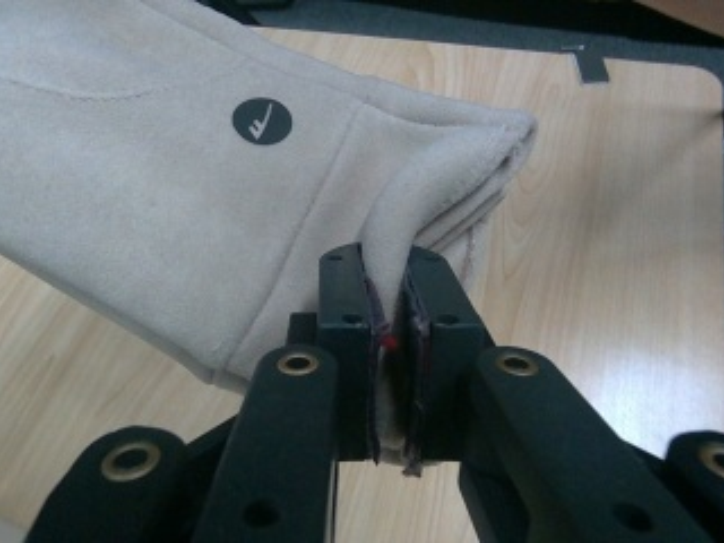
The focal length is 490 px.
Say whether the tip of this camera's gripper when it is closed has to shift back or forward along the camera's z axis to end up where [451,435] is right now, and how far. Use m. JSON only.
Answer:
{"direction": "back", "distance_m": 0.032}

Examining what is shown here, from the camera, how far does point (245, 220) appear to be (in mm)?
136

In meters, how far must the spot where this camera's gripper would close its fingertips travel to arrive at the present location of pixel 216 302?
0.04

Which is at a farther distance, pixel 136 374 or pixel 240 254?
pixel 136 374

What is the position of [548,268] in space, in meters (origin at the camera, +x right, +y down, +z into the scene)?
(0.123, -0.002, 0.332)

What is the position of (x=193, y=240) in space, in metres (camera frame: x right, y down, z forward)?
(-0.047, -0.008, 0.133)

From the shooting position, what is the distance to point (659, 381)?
0.29m

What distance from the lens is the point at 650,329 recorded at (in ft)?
0.99

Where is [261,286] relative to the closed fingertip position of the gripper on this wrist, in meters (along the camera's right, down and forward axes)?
(-0.030, -0.004, 0.015)

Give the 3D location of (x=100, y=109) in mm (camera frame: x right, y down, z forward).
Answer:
(-80, -49, 144)

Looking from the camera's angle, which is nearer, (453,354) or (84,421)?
(453,354)

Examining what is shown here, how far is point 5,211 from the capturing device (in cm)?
13.2

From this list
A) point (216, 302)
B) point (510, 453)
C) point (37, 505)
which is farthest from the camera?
point (37, 505)

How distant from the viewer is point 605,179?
0.36 m

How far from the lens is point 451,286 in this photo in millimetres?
91

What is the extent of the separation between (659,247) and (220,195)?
0.999 feet

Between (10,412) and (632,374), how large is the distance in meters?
0.39

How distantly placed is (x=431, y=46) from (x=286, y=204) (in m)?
0.39

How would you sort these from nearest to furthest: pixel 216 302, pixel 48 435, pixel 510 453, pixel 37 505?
pixel 510 453 → pixel 216 302 → pixel 37 505 → pixel 48 435

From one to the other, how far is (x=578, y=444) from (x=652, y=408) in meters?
0.27

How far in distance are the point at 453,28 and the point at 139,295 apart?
4.805 ft

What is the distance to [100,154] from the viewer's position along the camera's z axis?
139mm

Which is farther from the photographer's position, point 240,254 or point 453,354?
point 240,254

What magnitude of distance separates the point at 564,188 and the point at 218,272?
305mm

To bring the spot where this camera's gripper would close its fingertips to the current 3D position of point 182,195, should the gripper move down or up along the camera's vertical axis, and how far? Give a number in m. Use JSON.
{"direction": "up", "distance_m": 0.029}

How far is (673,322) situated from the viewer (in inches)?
11.98

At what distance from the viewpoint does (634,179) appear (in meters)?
0.36
